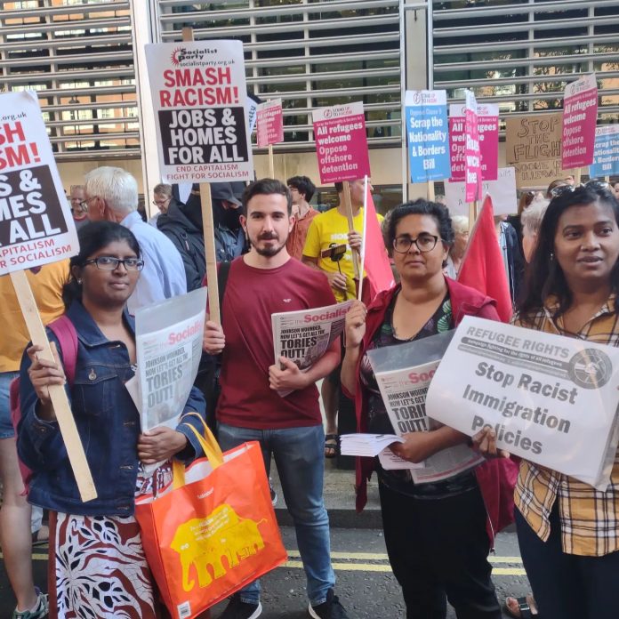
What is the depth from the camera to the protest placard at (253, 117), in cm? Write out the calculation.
Edge pixels: (252, 95), (252, 134)
True size across the line of sight ≈ 36.4 cm
Size in the image = 134 - 95 = 39 px
Focal length ≈ 630 px
Distance from the camera = focal length × true size / size in the image = 630 × 36.4 / 39 = 588.0 cm
